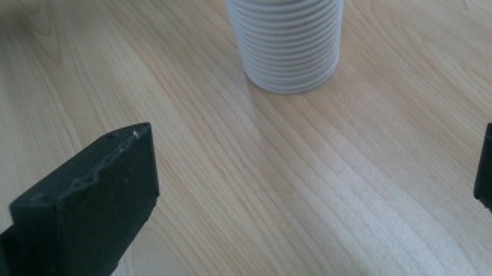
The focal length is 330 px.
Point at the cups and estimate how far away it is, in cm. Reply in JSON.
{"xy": [284, 8], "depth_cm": 16.7}
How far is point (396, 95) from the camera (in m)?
0.222
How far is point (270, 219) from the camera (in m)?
0.186
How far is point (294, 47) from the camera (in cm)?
19.2
